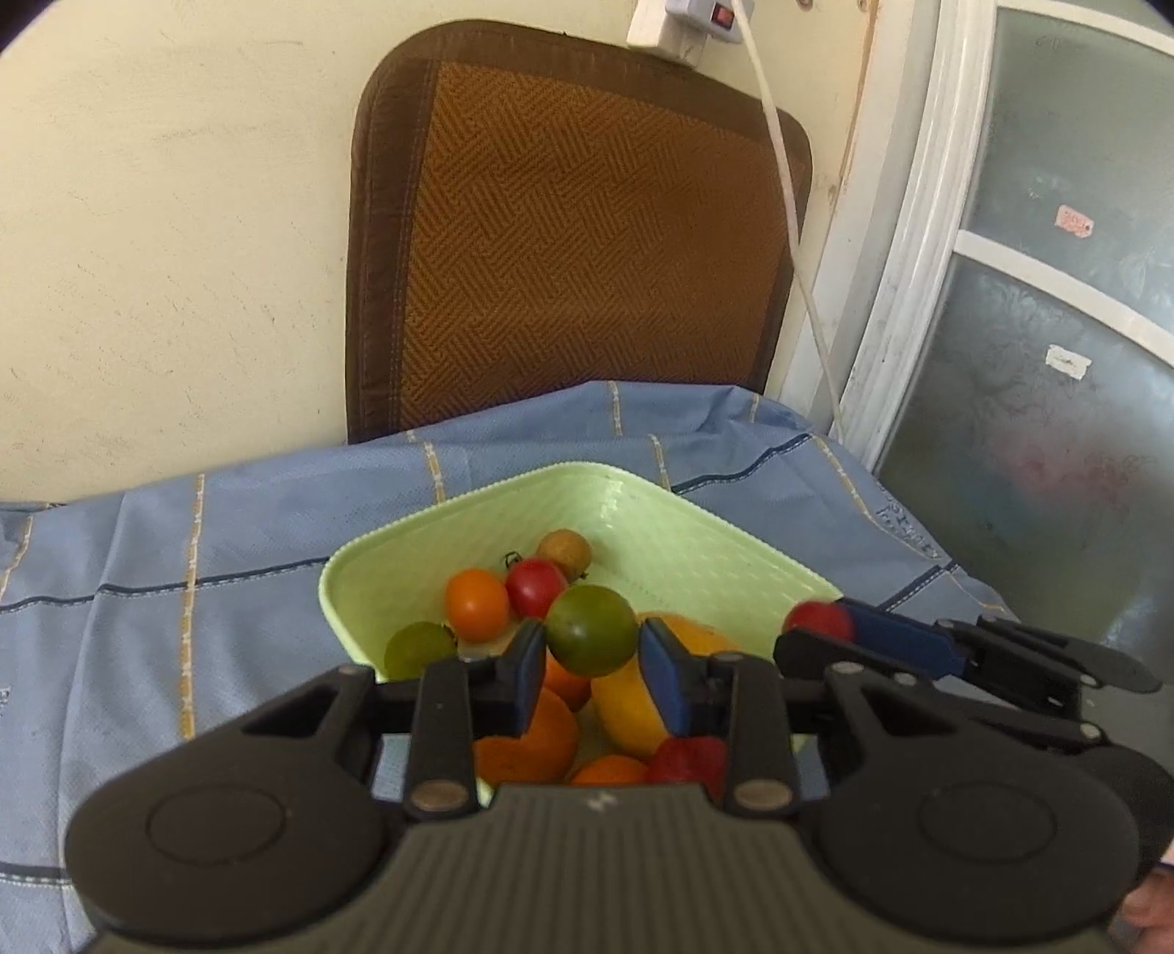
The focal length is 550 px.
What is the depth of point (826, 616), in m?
0.174
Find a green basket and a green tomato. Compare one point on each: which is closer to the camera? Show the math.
Green basket: at (683, 525), depth ≈ 27.1 cm
Green tomato: at (591, 630), depth ≈ 14.6 cm
Depths: 14.6 < 27.1
Closer: green tomato
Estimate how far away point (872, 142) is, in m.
0.392
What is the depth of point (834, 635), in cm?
16.7
